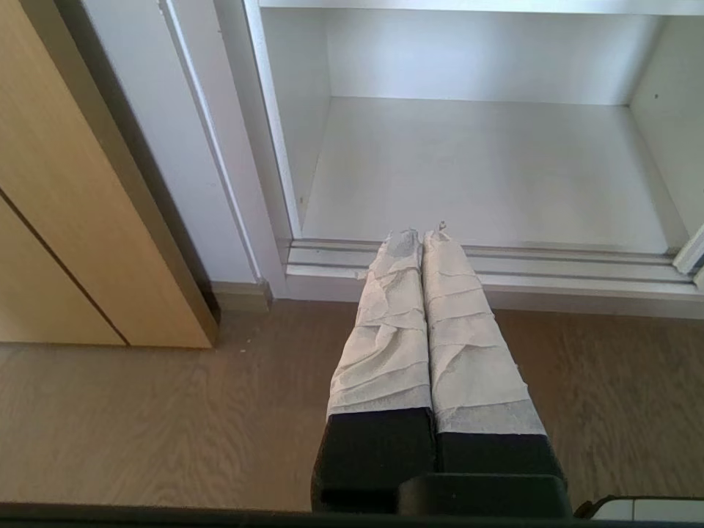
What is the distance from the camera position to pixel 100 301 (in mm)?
773

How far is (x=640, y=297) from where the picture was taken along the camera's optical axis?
0.87m

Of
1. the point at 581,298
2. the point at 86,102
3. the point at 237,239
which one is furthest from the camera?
the point at 581,298

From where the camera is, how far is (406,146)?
1.13 metres

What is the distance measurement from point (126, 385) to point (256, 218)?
1.278 feet

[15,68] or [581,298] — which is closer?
[15,68]

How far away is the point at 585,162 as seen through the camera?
106.8 centimetres

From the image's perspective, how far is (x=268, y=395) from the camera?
839 mm

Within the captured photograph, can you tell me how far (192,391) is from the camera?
2.787 feet

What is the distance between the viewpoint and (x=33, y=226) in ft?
2.11

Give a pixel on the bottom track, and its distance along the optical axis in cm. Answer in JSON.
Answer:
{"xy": [559, 261], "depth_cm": 90.5}

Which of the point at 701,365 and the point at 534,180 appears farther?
the point at 534,180

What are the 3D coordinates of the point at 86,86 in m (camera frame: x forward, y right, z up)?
(0.502, -0.274, 0.183)

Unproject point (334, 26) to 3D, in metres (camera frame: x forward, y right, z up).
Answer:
(1.130, -0.040, 0.557)

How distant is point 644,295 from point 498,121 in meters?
0.55

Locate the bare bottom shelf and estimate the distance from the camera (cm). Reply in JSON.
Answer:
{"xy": [487, 169], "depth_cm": 107.1}

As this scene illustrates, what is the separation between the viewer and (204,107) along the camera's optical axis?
618mm

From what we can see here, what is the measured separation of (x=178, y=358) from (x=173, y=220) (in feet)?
0.90

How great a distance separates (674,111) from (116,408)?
4.060 feet
